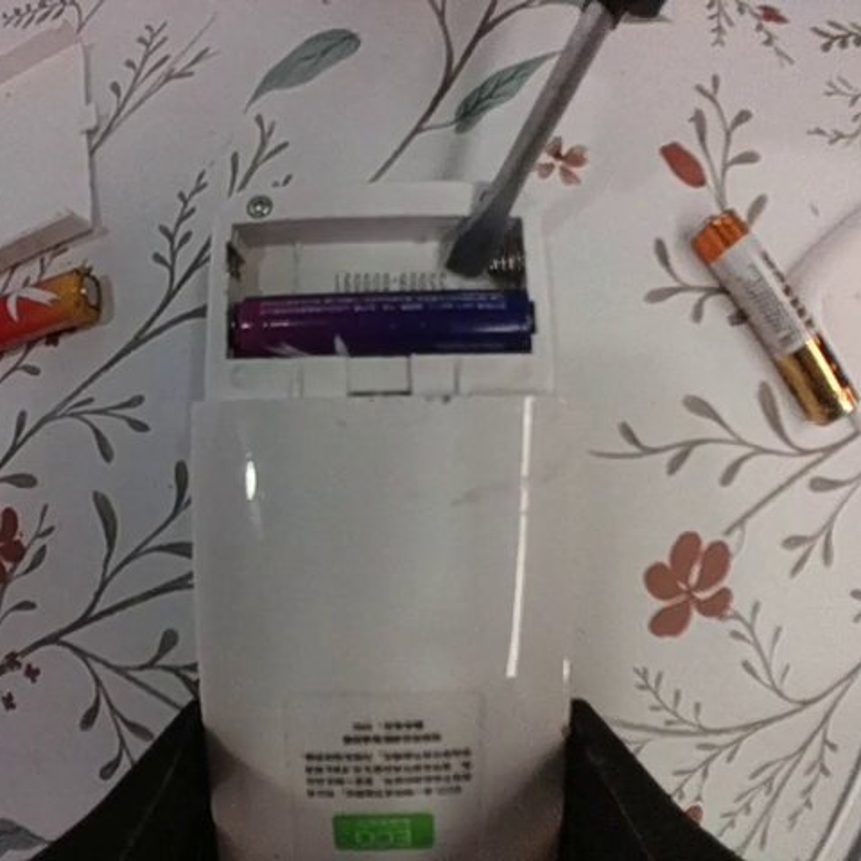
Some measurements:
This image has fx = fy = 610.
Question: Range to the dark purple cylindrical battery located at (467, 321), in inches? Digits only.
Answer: 3

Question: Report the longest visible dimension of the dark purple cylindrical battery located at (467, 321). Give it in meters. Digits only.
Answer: 0.04

